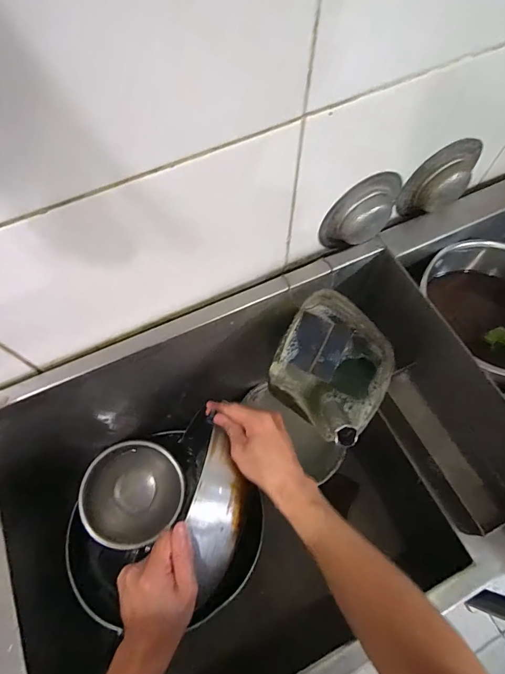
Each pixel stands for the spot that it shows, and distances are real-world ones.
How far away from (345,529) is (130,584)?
0.215 m

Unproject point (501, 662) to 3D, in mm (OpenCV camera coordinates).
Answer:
(699, 911, 1060)

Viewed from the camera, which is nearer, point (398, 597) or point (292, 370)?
point (398, 597)

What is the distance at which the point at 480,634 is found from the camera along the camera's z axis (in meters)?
1.056

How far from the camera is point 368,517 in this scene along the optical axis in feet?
2.152

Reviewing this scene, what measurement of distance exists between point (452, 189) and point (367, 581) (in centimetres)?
43.8

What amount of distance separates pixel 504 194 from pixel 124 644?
691 mm

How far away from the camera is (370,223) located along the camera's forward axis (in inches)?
17.13

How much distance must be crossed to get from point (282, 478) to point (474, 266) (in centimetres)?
36.2

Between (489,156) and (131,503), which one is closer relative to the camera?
(489,156)

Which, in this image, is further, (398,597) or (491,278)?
(491,278)

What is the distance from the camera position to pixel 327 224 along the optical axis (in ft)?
1.410

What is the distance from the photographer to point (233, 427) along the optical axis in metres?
0.445

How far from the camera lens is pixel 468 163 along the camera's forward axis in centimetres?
45.4

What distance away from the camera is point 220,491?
41.6 cm

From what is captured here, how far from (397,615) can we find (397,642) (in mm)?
20

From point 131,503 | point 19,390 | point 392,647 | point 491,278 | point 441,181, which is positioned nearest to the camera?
point 392,647

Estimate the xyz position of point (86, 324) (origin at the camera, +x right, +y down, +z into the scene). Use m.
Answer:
(-0.177, -0.013, 0.405)

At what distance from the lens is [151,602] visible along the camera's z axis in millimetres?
352

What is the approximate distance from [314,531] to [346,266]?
0.295 metres

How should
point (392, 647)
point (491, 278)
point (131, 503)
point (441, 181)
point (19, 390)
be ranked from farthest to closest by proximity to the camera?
point (131, 503) → point (491, 278) → point (441, 181) → point (19, 390) → point (392, 647)

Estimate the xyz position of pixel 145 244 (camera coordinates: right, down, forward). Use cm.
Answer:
(-9.4, -8.1, 32.9)

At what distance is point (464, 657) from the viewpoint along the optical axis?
295mm
